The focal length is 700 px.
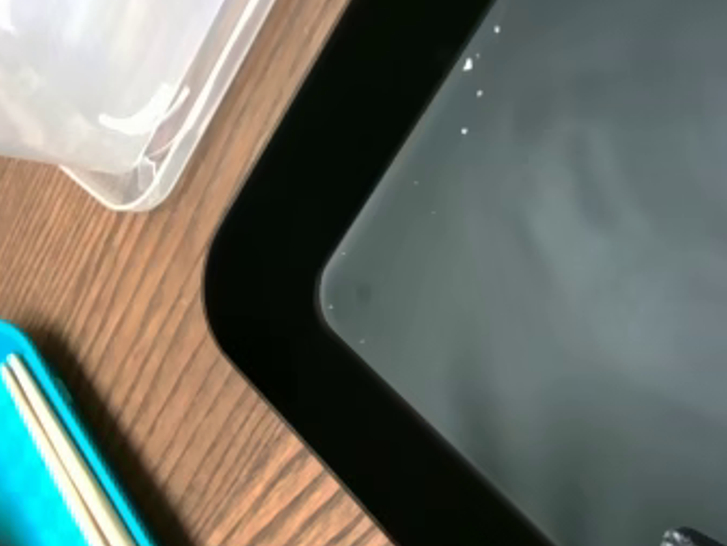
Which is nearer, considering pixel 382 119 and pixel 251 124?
pixel 382 119

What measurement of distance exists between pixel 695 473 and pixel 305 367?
10.0 centimetres

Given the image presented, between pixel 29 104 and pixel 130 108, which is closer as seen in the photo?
pixel 29 104

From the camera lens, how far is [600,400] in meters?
0.175

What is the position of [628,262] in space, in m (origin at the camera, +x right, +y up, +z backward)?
(0.064, 0.002, -0.176)

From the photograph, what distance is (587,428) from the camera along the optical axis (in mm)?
176

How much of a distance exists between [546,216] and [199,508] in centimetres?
15.5

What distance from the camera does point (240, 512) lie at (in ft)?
0.761

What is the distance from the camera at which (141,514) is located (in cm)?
25.7

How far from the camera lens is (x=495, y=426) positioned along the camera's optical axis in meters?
0.188

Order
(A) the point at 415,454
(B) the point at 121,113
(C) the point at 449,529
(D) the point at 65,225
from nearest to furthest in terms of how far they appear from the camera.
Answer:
(C) the point at 449,529
(A) the point at 415,454
(B) the point at 121,113
(D) the point at 65,225

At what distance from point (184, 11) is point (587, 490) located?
0.642 feet

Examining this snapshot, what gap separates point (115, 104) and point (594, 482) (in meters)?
0.191

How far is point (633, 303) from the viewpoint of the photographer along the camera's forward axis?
17.4 cm

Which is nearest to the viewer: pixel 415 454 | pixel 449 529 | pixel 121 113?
pixel 449 529

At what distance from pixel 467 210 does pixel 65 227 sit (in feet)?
0.616

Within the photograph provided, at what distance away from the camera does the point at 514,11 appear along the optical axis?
19.8cm

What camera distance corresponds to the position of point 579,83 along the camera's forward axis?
18.7 cm

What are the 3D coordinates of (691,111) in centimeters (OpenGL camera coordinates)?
(7.7, 3.8, -17.2)

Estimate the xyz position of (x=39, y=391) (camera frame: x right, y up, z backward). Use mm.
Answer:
(-138, -50, -286)

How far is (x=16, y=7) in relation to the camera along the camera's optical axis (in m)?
0.188

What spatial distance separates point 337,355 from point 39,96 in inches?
4.79
